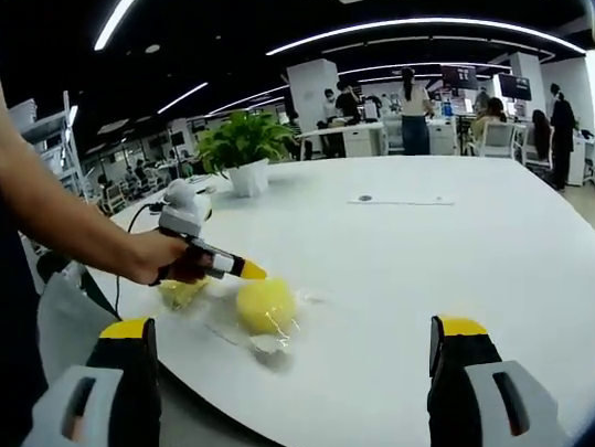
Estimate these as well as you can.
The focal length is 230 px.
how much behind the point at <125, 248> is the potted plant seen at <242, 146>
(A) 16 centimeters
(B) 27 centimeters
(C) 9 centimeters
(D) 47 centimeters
D
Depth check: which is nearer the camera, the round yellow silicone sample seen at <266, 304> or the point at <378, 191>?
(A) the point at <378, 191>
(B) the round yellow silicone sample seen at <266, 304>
B
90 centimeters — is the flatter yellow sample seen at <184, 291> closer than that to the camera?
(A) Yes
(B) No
A
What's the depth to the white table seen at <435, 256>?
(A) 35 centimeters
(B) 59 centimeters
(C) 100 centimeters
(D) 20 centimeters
A
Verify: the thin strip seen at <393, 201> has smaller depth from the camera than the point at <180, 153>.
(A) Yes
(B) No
A
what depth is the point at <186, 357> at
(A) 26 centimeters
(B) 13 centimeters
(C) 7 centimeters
A
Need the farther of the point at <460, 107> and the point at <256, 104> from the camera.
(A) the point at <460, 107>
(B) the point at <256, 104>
B
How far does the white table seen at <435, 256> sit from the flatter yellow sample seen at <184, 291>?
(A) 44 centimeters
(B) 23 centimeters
A
